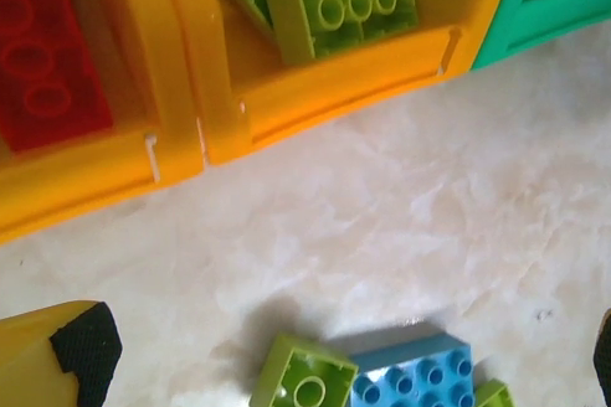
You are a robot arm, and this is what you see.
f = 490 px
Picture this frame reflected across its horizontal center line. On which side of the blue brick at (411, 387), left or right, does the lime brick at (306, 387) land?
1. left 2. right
1. left

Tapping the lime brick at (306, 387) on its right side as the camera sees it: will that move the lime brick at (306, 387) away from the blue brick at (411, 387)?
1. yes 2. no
1. yes

